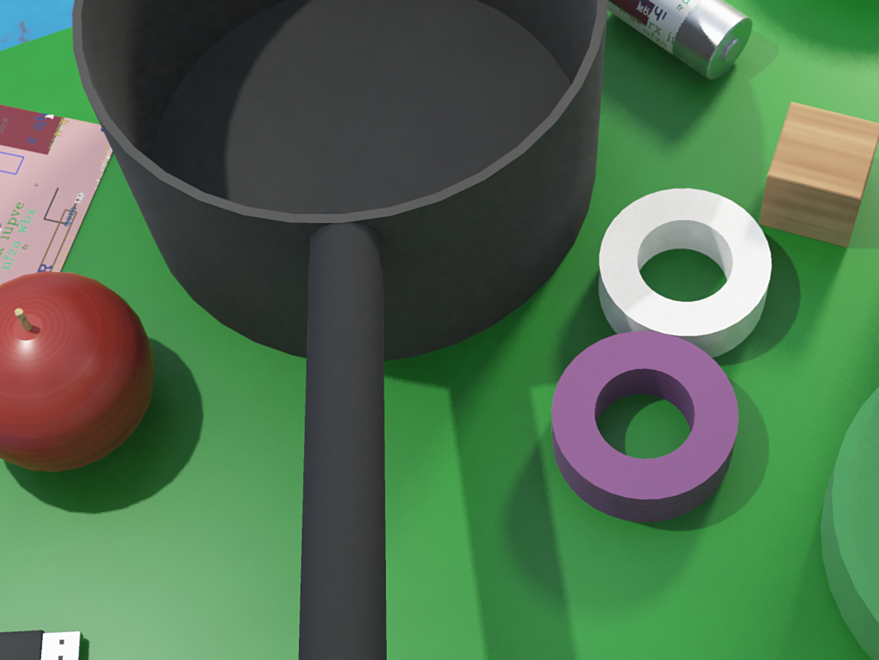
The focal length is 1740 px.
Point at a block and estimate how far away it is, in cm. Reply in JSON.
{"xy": [819, 174], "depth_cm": 58.0}
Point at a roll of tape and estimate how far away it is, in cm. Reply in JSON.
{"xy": [664, 379], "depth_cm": 56.7}
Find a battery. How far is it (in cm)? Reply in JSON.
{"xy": [690, 30], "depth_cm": 62.2}
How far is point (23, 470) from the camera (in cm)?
58.3
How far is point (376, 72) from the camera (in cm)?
64.6
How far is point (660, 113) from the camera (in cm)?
63.3
